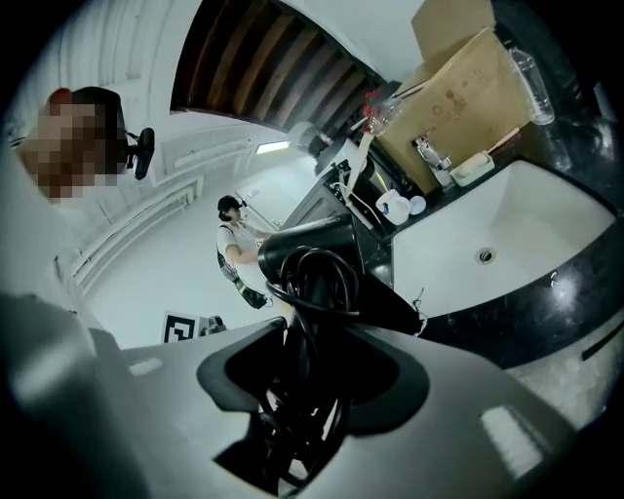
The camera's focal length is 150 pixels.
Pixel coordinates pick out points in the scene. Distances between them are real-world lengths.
Question: need distance the spot at (406,252) to the spot at (244,188)
A rough figure will do. Tell me briefly.
Answer: Roughly 295 cm in a straight line.

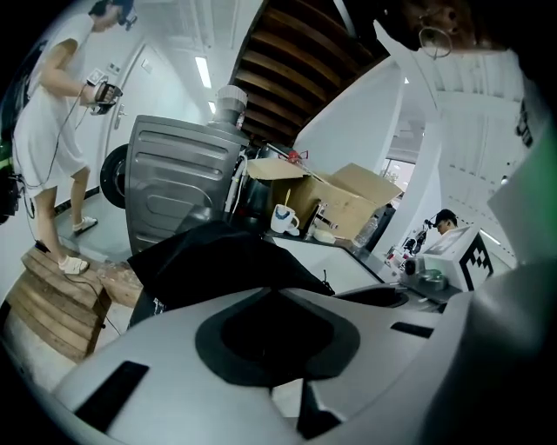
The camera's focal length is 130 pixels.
Question: need distance the spot at (327,280) to the spot at (261,194)
A rough figure will do. Tell me briefly.
Answer: Roughly 134 cm in a straight line.

